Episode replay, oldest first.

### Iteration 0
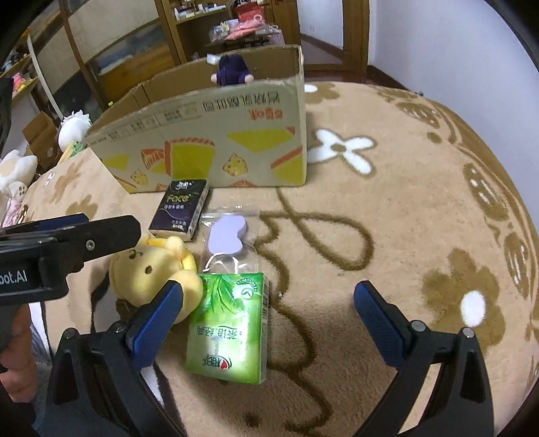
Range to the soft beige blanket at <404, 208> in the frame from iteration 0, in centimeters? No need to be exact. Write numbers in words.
seventeen centimetres
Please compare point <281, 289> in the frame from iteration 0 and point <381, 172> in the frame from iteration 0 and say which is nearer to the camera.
point <281, 289> in the frame from iteration 0

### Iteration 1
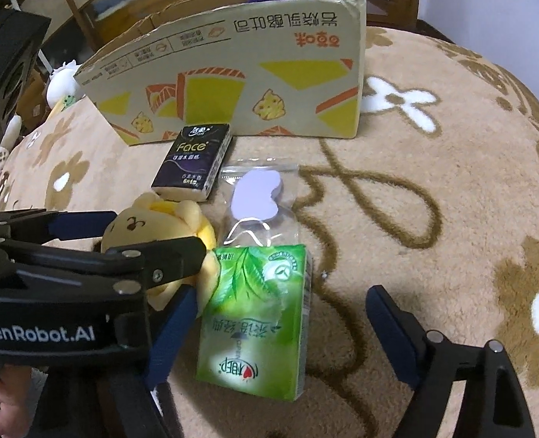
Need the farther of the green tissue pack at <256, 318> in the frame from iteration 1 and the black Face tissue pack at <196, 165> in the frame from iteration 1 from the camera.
the black Face tissue pack
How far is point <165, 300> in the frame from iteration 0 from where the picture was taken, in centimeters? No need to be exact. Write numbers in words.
nine centimetres
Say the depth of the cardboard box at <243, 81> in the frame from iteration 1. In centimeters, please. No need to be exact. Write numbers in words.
fourteen centimetres
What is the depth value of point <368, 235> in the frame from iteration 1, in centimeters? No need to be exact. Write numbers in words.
thirteen centimetres
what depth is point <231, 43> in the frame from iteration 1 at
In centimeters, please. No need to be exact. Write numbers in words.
eleven centimetres
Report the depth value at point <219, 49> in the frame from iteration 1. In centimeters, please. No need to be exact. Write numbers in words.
twelve centimetres
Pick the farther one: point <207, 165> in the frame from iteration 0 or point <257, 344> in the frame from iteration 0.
point <207, 165> in the frame from iteration 0
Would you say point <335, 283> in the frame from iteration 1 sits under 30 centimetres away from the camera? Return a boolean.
true
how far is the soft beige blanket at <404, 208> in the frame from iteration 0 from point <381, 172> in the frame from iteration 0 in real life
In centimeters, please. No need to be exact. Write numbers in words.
five centimetres
